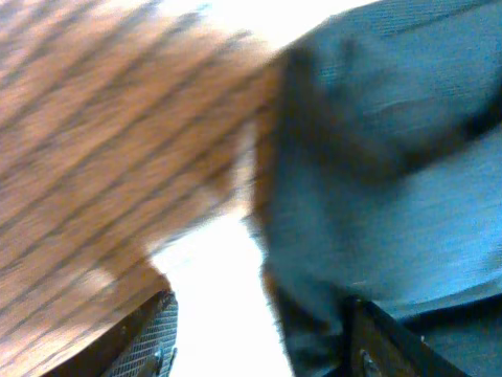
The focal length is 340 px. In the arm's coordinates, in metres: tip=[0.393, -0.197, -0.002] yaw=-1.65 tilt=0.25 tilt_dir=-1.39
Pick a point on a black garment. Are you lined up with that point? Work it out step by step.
Black garment: at (456, 244)
Where the gripper would land: (255, 295)
Error right in the picture ≈ 0.053 m
Error up in the picture ≈ 0.019 m
Picture right, in the arm's axes = (cos(yaw), sin(yaw)) = (cos(-1.65), sin(-1.65)) = (-0.079, -0.997)
Picture up, in the arm's axes = (-sin(yaw), cos(yaw)) = (0.997, -0.079)
Move = error right · picture right + error up · picture up = 0.053 · (-0.079, -0.997) + 0.019 · (0.997, -0.079) = (0.015, -0.054) m
Target = tip + move = (0.393, -0.197) + (0.015, -0.054) = (0.408, -0.251) m
Distance to move = √(0.015² + (-0.054)²) = 0.056 m
Lined up (within 0.02 m)? 0.056 ≥ 0.02, so no
